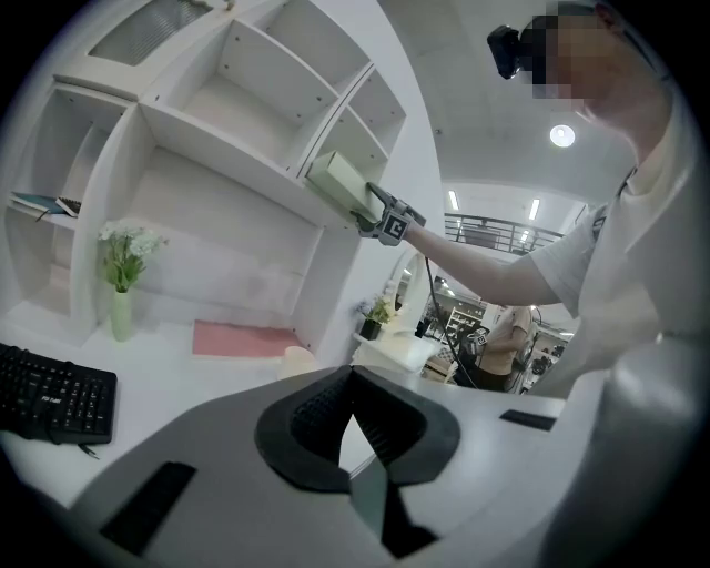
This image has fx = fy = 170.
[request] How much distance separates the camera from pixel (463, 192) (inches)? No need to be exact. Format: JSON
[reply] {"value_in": 142}
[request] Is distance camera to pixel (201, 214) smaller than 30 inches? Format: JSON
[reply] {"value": true}
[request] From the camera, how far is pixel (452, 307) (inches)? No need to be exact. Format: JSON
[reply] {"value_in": 163}
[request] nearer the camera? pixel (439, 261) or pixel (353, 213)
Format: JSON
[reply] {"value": "pixel (439, 261)"}
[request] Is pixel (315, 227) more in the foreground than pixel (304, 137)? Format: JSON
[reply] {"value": false}
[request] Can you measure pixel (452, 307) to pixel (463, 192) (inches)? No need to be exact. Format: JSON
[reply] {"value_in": 123}
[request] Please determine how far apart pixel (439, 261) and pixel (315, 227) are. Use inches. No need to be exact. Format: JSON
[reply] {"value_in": 21}
